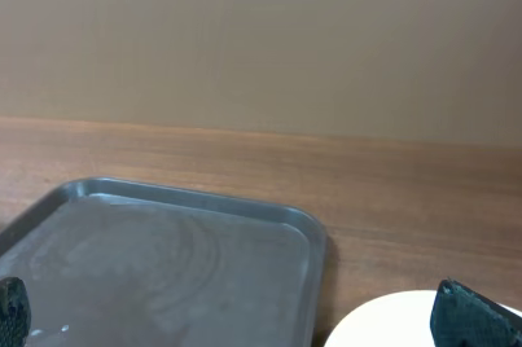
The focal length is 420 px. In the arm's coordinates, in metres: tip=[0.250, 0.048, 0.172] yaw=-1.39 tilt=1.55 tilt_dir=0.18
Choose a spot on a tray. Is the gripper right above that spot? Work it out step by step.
Tray: at (170, 273)
Going straight down, the gripper lands: below the image
Error right in the image ≈ -0.054 m
Error up in the image ≈ 0.206 m
Image right, in the arm's axes = (cos(yaw), sin(yaw)) = (cos(-1.39), sin(-1.39)) = (0.180, -0.984)
Image up, in the arm's axes = (-sin(yaw), cos(yaw)) = (0.984, 0.180)
Move = error right × image right + error up × image up = -0.054 × (0.180, -0.984) + 0.206 × (0.984, 0.180) = (0.193, 0.090) m
Target = tip + move = (0.250, 0.048) + (0.193, 0.090) = (0.443, 0.138) m
Distance to move = √(0.193² + 0.090²) = 0.213 m
Lined up (within 0.02 m)? 0.213 ≥ 0.02, so no
